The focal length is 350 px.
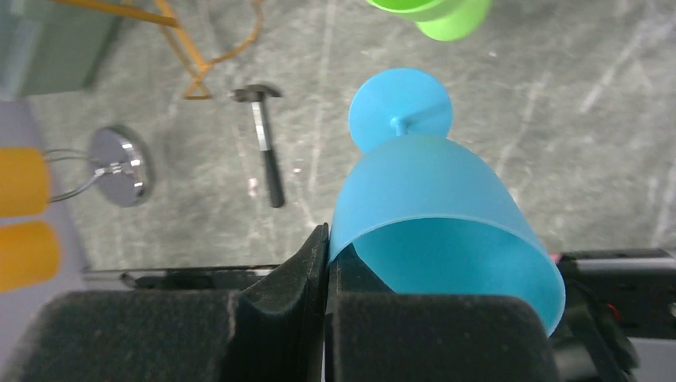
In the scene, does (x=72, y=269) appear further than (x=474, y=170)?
Yes

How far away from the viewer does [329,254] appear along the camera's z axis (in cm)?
10.8

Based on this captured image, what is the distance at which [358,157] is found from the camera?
1.390 ft

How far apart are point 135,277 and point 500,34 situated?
73.9 centimetres

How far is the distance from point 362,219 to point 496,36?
0.308 m

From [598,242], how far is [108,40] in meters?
0.725

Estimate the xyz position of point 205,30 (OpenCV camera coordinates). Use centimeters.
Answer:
(-19.1, -21.8, 47.1)

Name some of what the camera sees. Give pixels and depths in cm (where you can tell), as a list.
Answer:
- blue wine glass [430,208]
- small hammer [267,150]: 46.7 cm

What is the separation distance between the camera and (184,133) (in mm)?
535

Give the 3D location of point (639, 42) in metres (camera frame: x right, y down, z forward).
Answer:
(0.251, -0.125, 0.291)

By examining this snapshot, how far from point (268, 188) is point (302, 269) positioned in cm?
40.8

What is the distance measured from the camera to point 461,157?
128mm

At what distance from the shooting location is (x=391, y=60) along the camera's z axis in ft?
1.243

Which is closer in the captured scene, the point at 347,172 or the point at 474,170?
the point at 474,170

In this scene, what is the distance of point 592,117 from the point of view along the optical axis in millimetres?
317

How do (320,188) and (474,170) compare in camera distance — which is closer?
(474,170)

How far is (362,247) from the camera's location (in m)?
0.155

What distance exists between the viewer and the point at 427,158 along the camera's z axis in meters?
0.126
